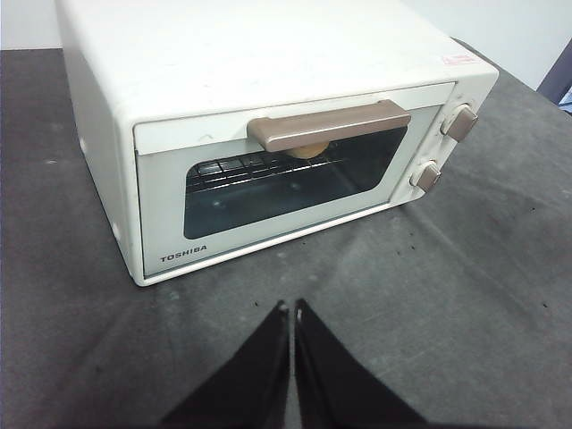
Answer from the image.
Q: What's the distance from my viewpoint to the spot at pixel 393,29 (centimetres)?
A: 40.1
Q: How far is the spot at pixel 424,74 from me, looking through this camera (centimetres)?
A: 34.7
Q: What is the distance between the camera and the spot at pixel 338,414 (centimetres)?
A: 6.7
